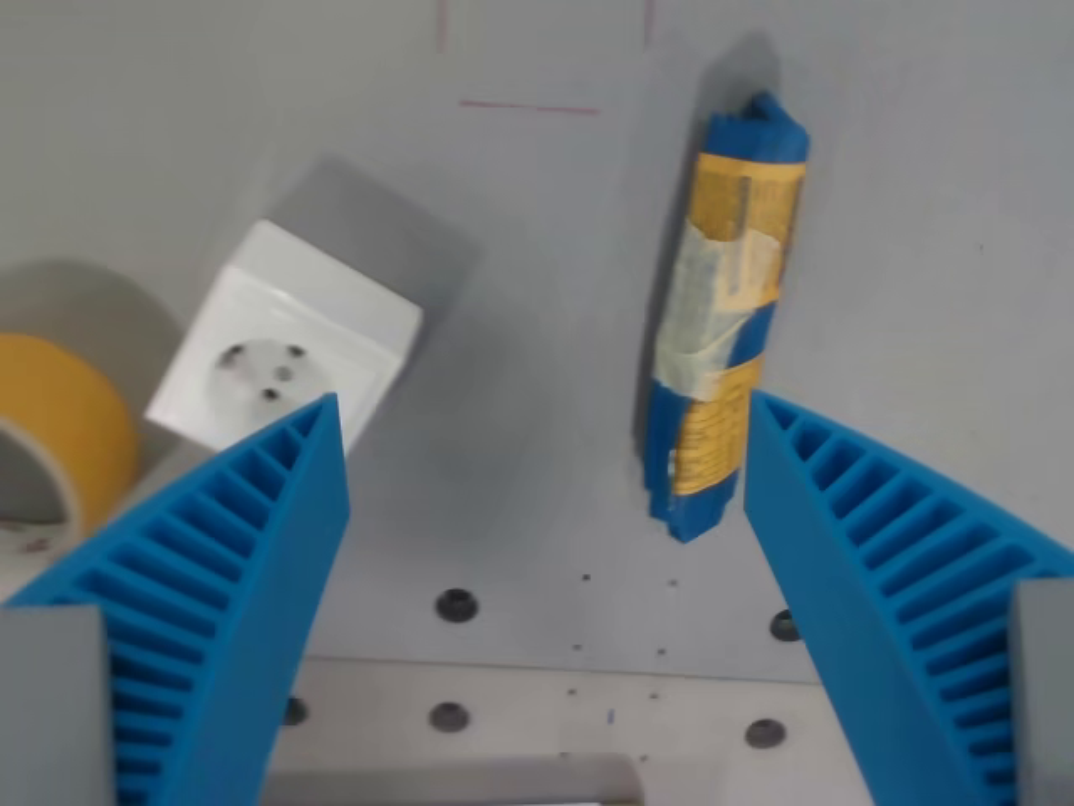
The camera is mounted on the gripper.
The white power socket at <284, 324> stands 5.1 centimeters high.
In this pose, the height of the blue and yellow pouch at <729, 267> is 3.5 centimeters.
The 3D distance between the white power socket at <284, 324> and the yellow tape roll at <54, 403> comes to 9.4 centimeters.
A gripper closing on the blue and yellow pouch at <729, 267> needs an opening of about 3.4 centimeters.
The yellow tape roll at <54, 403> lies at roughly 34.6 centimeters from the camera.
